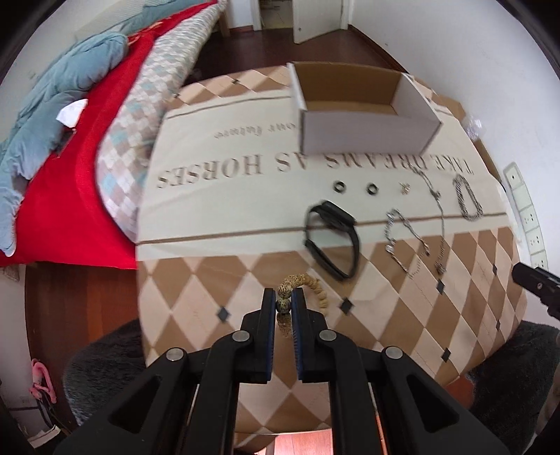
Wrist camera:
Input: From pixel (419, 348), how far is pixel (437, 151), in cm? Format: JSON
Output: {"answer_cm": 28.1}
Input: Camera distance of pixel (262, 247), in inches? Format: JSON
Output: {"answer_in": 8.5}
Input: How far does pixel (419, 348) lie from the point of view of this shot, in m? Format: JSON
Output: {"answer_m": 0.174}
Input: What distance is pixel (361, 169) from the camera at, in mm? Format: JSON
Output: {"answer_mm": 242}
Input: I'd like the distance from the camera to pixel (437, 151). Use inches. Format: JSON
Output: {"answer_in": 9.9}
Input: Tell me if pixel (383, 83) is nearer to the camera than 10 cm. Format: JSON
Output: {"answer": false}
